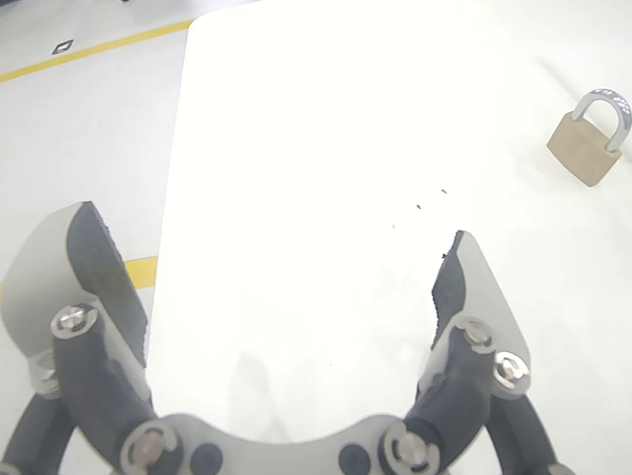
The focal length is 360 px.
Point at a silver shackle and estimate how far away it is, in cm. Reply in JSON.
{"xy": [613, 144], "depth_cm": 22.5}
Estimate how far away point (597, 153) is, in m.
0.230
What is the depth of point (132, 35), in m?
2.126
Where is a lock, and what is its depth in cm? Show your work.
Pixel: (577, 142)
Opposite edges: (571, 112), (621, 155)
Span in pixels = √((621 − 571)² + (155 − 112)²) = 66 px
Actual span ≈ 4.3 cm
Depth = focal length × actual span / span in pixels = 360 × 4.3 / 66 = 23.5 cm
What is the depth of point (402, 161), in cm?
28.7
